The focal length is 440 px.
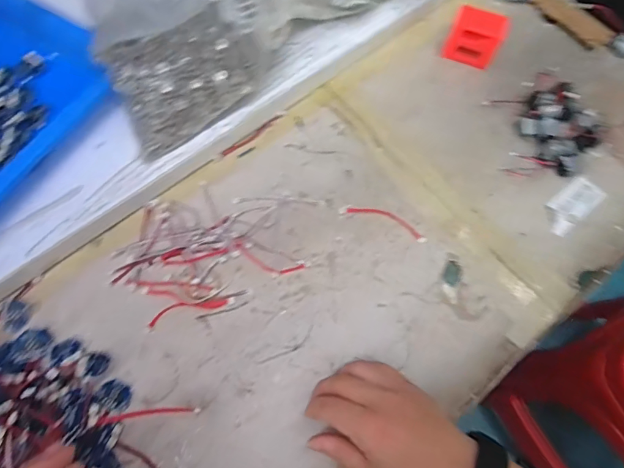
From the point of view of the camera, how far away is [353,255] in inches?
16.74

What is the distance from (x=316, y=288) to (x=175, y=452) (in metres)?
0.181

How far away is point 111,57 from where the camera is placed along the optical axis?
0.396 metres

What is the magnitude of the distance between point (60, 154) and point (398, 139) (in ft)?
1.118

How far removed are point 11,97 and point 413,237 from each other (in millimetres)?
437

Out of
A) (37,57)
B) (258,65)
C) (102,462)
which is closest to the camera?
(102,462)

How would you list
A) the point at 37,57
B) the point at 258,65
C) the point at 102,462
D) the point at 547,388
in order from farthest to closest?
the point at 547,388 > the point at 37,57 > the point at 258,65 > the point at 102,462

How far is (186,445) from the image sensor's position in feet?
1.210

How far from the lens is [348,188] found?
17.71 inches

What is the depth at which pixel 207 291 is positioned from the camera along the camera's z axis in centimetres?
41.2

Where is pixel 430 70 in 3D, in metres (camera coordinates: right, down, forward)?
(0.134, -0.185, 0.499)

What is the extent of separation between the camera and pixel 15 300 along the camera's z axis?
41.5 centimetres

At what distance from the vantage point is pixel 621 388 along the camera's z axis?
0.683 meters

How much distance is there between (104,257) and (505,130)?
1.392ft

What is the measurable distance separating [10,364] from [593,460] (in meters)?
1.299

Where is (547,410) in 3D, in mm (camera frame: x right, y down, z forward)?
(659, 491, 1236)

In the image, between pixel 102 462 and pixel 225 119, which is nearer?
pixel 102 462

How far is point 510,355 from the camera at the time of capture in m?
0.385

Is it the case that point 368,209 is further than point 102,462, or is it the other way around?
point 368,209

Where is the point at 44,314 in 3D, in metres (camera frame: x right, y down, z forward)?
(-0.250, 0.075, 0.413)

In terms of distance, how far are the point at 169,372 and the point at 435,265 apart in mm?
260

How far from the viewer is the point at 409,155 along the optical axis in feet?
1.516

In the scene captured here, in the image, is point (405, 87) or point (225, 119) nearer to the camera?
point (225, 119)
